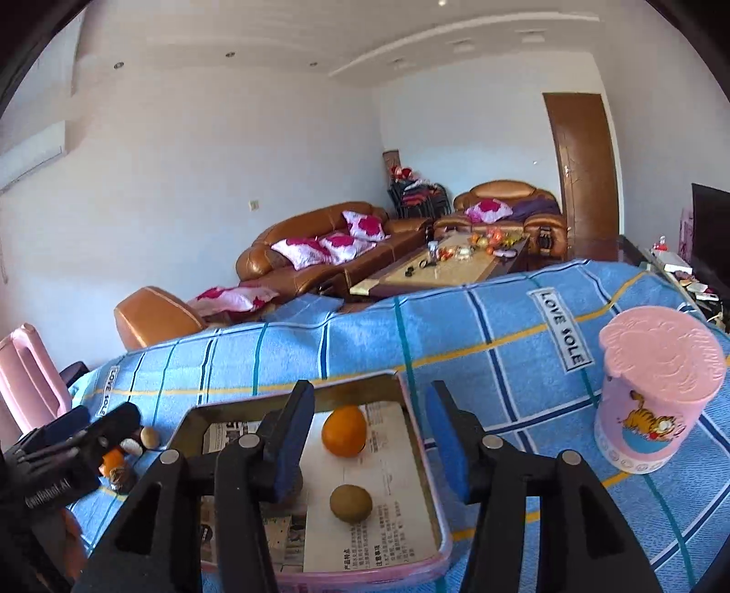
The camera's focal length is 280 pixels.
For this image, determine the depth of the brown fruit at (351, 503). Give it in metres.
0.137 metres
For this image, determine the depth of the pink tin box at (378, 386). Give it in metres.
0.222 metres
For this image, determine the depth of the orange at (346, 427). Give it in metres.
0.192 metres
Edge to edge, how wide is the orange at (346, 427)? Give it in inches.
1.3 inches
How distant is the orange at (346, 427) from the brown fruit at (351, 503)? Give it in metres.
0.062 metres
